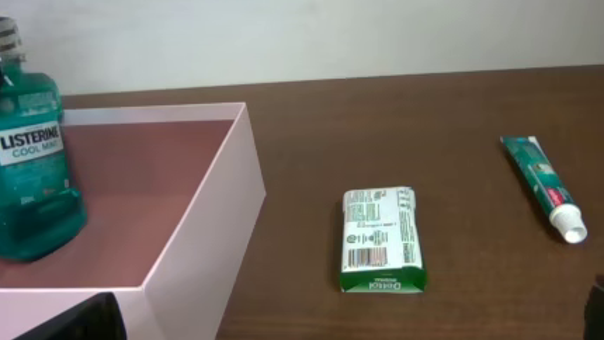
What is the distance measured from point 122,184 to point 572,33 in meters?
0.547

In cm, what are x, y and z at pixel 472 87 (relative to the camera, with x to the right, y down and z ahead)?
(21.2, -10.2, 54.5)

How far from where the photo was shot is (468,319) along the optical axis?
0.921ft

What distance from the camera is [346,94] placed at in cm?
57.1

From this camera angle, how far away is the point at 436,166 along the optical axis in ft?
1.372

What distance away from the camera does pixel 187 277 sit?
0.849 ft

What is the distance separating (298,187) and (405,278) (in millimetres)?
157

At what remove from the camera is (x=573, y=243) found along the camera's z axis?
0.317 metres

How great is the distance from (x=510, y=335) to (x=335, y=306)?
0.361 ft

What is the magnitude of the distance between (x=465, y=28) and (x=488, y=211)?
295 millimetres

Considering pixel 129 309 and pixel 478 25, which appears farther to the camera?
pixel 478 25

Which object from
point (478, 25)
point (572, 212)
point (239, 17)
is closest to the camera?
point (572, 212)

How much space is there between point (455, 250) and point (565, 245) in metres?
0.079

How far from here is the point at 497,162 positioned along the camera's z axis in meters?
0.411

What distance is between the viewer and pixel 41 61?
0.670 meters

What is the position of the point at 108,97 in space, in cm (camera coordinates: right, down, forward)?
(-27.4, -10.4, 67.3)

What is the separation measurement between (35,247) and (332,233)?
0.734ft

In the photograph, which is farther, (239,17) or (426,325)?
(239,17)

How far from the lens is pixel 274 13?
0.582 metres

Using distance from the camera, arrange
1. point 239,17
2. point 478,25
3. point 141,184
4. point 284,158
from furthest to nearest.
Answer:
1. point 239,17
2. point 478,25
3. point 284,158
4. point 141,184

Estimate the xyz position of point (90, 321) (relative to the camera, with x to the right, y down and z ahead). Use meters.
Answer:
(-0.039, 0.028, 0.090)

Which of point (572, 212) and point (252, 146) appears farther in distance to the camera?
point (252, 146)

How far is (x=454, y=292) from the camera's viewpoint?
0.982ft
